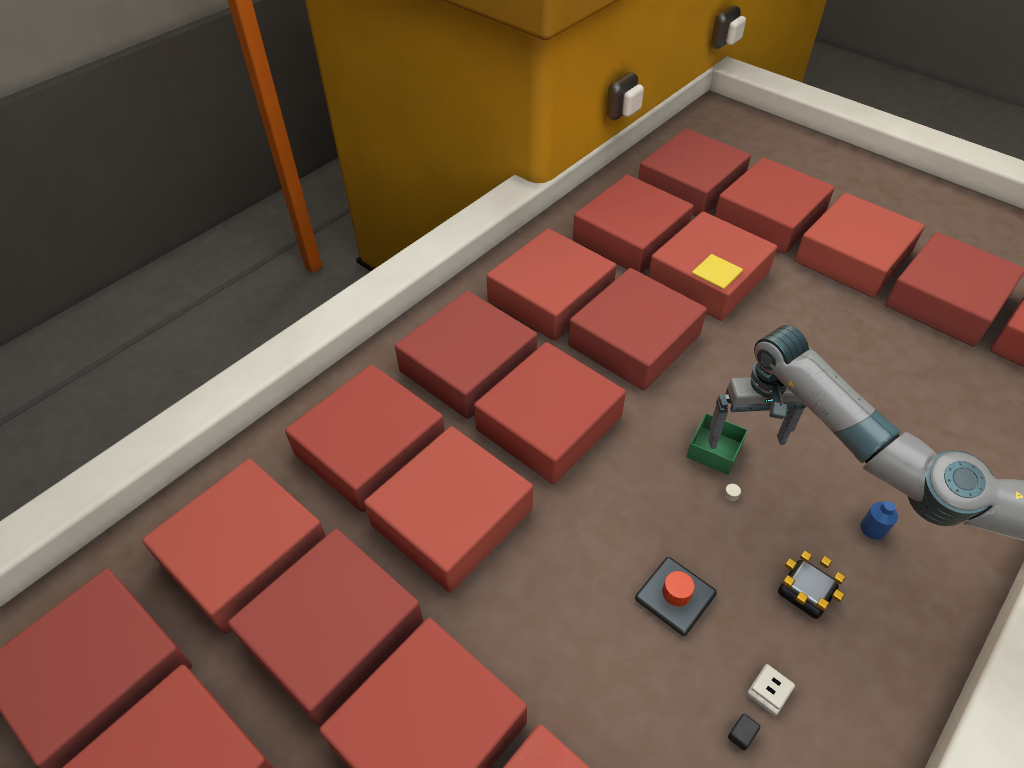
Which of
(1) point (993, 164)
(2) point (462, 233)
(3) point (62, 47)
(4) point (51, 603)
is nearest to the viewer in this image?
(4) point (51, 603)

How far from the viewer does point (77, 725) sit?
1247 millimetres

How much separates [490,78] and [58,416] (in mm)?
2023

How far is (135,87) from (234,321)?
968 mm

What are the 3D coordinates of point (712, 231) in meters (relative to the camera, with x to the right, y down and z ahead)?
(0.553, -0.421, 2.068)

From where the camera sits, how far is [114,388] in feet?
9.450

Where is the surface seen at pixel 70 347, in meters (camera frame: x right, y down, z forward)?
(-1.780, -0.147, 3.023)

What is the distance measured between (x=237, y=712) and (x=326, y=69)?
2.113 m

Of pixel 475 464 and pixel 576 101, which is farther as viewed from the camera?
pixel 576 101

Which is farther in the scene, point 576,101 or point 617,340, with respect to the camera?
point 576,101

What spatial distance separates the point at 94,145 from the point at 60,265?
1.681 ft

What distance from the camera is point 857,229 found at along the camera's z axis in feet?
6.783

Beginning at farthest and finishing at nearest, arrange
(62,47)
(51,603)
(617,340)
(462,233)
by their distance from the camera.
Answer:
(62,47) > (462,233) > (617,340) > (51,603)

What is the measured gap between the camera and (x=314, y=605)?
137.9cm

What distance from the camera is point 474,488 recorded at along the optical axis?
1538 mm

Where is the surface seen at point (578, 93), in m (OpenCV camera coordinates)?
(0.189, -0.825, 2.129)

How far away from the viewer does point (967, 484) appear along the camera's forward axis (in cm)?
113.2

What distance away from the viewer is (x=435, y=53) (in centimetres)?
219.0

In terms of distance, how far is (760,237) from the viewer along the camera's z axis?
2.169 meters

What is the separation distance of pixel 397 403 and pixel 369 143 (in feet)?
4.568

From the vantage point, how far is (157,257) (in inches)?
132.71

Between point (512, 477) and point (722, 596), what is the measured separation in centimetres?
47.9

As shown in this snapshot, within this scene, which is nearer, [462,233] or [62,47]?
[462,233]
